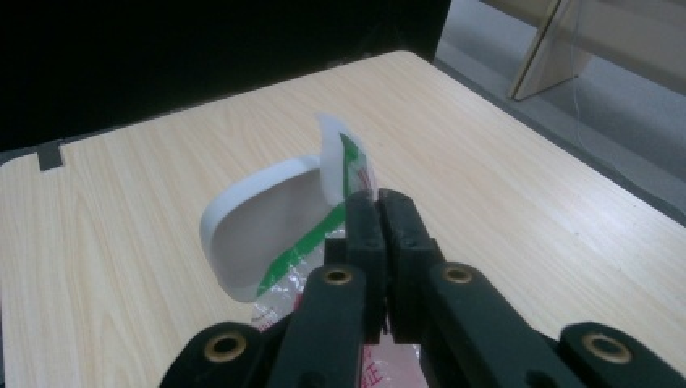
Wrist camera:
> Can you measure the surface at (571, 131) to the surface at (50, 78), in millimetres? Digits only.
1924
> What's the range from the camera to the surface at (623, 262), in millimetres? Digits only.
350
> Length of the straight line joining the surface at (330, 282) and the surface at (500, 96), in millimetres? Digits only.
2002
